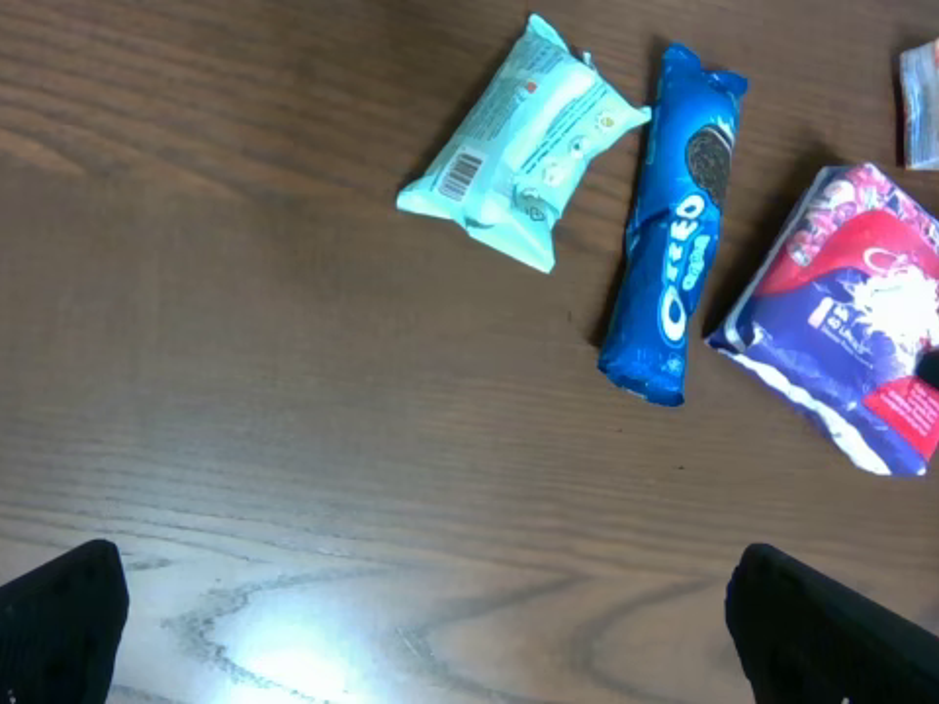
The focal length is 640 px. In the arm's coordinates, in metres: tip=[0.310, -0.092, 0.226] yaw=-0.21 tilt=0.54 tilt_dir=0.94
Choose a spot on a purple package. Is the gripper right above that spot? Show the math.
Purple package: pixel (873, 292)
Spot straight below the gripper: (313, 433)
Gap right in the picture: about 0.282 m
Gap up in the picture: about 0.074 m
Picture right, in the arm's axes = (cos(yaw), sin(yaw)) = (cos(-0.21), sin(-0.21)) = (0.978, -0.208)
Picture up, in the arm's axes = (-sin(yaw), cos(yaw)) = (0.208, 0.978)
Move = gap right * picture right + gap up * picture up = 0.282 * (0.978, -0.208) + 0.074 * (0.208, 0.978) = (0.291, 0.014) m
Goal = tip + move = (0.310, -0.092) + (0.291, 0.014) = (0.601, -0.078) m
Length of the move = sqrt(0.291^2 + 0.014^2) = 0.291 m
Lined up (within 0.02 m)? 0.291 >= 0.02, so no
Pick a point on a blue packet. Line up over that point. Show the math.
Blue packet: pixel (673, 227)
Spot straight below the gripper: (313, 433)
Gap right in the picture: about 0.183 m
Gap up in the picture: about 0.109 m
Picture right, in the arm's axes = (cos(yaw), sin(yaw)) = (cos(-0.21), sin(-0.21)) = (0.978, -0.208)
Picture up, in the arm's axes = (-sin(yaw), cos(yaw)) = (0.208, 0.978)
Move = gap right * picture right + gap up * picture up = 0.183 * (0.978, -0.208) + 0.109 * (0.208, 0.978) = (0.202, 0.069) m
Goal = tip + move = (0.310, -0.092) + (0.202, 0.069) = (0.512, -0.023) m
Length of the move = sqrt(0.202^2 + 0.069^2) = 0.213 m
Already lined up (within 0.02 m)? 0.213 >= 0.02, so no
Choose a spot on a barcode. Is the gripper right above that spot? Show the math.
Barcode: pixel (460, 176)
Spot straight below the gripper: (313, 433)
Gap right in the picture: about 0.067 m
Gap up in the picture: about 0.127 m
Picture right, in the arm's axes = (cos(yaw), sin(yaw)) = (cos(-0.21), sin(-0.21)) = (0.978, -0.208)
Picture up, in the arm's axes = (-sin(yaw), cos(yaw)) = (0.208, 0.978)
Move = gap right * picture right + gap up * picture up = 0.067 * (0.978, -0.208) + 0.127 * (0.208, 0.978) = (0.092, 0.110) m
Goal = tip + move = (0.310, -0.092) + (0.092, 0.110) = (0.402, 0.018) m
Length of the move = sqrt(0.092^2 + 0.110^2) = 0.143 m
Lined up (within 0.02 m)? 0.143 >= 0.02, so no
